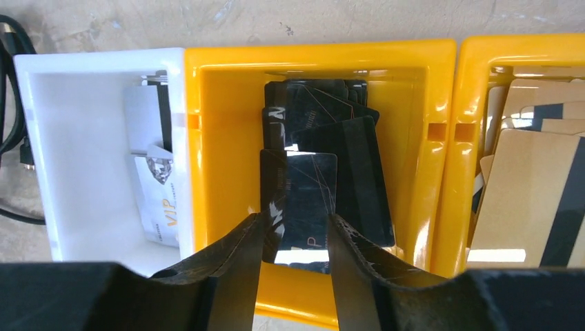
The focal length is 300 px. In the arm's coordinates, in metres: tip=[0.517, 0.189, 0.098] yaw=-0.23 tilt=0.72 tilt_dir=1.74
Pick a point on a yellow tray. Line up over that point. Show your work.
Yellow tray: pixel (407, 68)
Going straight down, the gripper lands at: (320, 198)
Error right in the image ≈ 0.049 m
Error up in the image ≈ 0.070 m
Image right, in the arm's axes = (cos(yaw), sin(yaw)) = (cos(-0.23), sin(-0.23)) = (0.974, -0.228)
Image up, in the arm's axes = (-sin(yaw), cos(yaw)) = (0.228, 0.974)
Move = error right × image right + error up × image up = 0.049 × (0.974, -0.228) + 0.070 × (0.228, 0.974) = (0.064, 0.057) m
New position = tip + move = (0.517, 0.189) + (0.064, 0.057) = (0.581, 0.246) m
Length of the move = √(0.064² + 0.057²) = 0.086 m
Already lined up (within 0.02 m)? 0.086 ≥ 0.02, so no
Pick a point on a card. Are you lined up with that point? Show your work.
Card: pixel (344, 138)
Going straight down, the gripper lands at: (320, 198)
Error right in the image ≈ 0.015 m
Error up in the image ≈ 0.040 m
Image right, in the arm's axes = (cos(yaw), sin(yaw)) = (cos(-0.23), sin(-0.23)) = (0.974, -0.228)
Image up, in the arm's axes = (-sin(yaw), cos(yaw)) = (0.228, 0.974)
Move = error right × image right + error up × image up = 0.015 × (0.974, -0.228) + 0.040 × (0.228, 0.974) = (0.024, 0.036) m
New position = tip + move = (0.517, 0.189) + (0.024, 0.036) = (0.541, 0.225) m
Length of the move = √(0.024² + 0.036²) = 0.043 m
Lined up (within 0.02 m)? 0.043 ≥ 0.02, so no
